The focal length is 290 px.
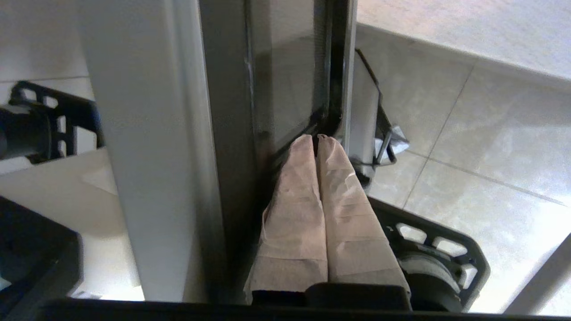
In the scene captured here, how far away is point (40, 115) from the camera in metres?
0.530

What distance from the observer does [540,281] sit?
12.95 inches

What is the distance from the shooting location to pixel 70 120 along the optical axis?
542mm

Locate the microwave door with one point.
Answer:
(292, 88)

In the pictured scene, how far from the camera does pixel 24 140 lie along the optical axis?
19.64 inches

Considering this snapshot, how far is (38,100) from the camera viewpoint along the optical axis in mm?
546

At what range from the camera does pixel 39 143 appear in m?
0.524

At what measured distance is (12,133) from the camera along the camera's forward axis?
483 millimetres

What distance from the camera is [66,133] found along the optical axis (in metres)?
0.552
